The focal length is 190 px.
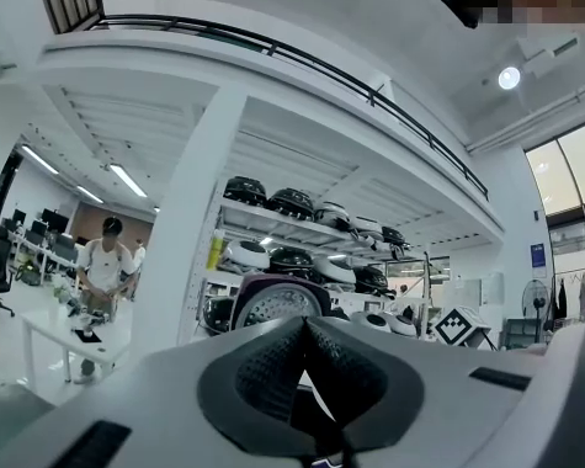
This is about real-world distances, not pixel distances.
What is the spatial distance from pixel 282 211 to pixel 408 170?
141.1cm

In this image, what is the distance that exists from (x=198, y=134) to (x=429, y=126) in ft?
13.731

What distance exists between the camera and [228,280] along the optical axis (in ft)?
3.312

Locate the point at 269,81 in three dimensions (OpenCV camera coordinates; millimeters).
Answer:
(-197, -1195, 1218)

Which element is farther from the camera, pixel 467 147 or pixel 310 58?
pixel 467 147

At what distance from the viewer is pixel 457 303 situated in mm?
3275

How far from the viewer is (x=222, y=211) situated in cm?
131.8

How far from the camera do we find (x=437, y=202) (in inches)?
82.29

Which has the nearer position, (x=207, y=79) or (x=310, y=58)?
(x=207, y=79)

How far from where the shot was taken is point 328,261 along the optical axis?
136.7 cm

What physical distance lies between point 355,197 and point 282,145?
4.976ft

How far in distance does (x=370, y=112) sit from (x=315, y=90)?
21.30 inches

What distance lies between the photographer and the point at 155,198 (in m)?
4.255

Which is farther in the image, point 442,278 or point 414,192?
point 442,278

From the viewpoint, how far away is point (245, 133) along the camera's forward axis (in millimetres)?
1890

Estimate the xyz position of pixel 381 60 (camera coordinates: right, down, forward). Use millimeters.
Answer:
(1551, -3097, 2374)

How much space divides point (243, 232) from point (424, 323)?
6.474 feet

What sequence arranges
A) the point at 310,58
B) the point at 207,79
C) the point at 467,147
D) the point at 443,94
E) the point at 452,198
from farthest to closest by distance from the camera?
1. the point at 467,147
2. the point at 443,94
3. the point at 452,198
4. the point at 310,58
5. the point at 207,79

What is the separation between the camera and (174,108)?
5.154 ft

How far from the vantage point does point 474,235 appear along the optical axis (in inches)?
131.50

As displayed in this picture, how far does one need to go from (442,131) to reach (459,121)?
703 millimetres

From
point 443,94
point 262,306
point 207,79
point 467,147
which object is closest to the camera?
point 262,306

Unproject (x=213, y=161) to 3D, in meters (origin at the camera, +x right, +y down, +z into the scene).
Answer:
(-0.454, -0.409, 0.988)
